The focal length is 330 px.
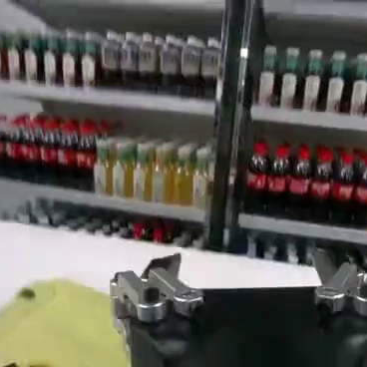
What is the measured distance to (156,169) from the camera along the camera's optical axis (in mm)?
1185

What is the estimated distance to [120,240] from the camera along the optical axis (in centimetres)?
65.8

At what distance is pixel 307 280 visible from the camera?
52.2cm

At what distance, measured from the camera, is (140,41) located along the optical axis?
1190mm

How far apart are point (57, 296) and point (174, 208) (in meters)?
0.721

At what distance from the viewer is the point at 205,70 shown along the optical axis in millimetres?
1129

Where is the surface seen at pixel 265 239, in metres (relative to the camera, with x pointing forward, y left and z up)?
(1.257, -0.322, -0.220)

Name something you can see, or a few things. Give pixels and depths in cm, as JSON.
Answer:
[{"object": "shirt", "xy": [38, 330], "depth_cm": 38.2}]

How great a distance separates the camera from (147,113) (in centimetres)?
149.2

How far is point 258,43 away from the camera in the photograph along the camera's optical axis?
3.412 feet

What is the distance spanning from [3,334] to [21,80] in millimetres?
1176

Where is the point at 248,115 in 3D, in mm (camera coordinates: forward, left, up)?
(1039, -209, 218)

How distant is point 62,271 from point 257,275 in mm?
303

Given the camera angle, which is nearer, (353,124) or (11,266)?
(11,266)

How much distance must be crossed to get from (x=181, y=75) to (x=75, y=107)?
64.0 cm

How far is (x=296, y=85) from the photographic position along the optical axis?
1.050 meters

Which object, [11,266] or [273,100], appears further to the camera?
[273,100]
